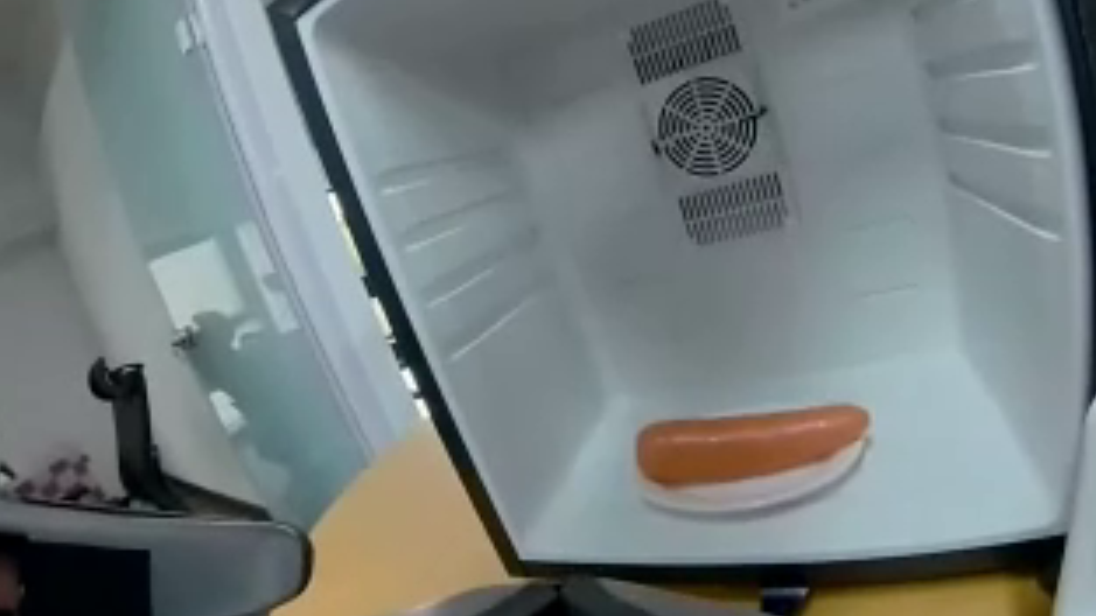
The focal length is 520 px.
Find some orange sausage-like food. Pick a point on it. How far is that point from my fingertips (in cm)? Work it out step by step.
Where the fingertips would meet: pixel (536, 568), depth ≈ 10.7 cm
Orange sausage-like food: pixel (702, 449), depth ≈ 37.8 cm
Forward = object depth - fingertip depth = 37.8 - 10.7 = 27.1 cm
Right of the fingertips ≈ 10.6 cm
Down from the fingertips ≈ 4.3 cm
Total distance = √(forward² + right² + down²) = √(27.1² + 10.6² + 4.3²) = 29.4 cm
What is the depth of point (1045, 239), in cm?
20.8
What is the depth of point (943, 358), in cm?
40.5
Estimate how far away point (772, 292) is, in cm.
45.4
